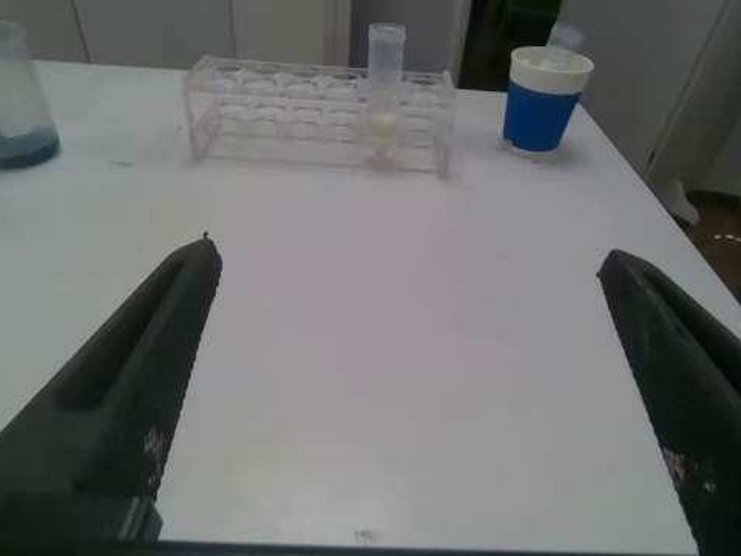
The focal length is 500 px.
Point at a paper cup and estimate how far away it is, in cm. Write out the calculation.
Location: (548, 71)
Edge pixels: (542, 152), (553, 49)
Span in the image = sqrt((553 - 542)^2 + (152 - 49)^2) = 104 px
Real span ≈ 9.8 cm
Depth = focal length * real span / span in the image = 500 * 9.8 / 104 = 47.1 cm
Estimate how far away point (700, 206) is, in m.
1.813
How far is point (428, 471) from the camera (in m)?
0.243
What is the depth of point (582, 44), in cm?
141.5
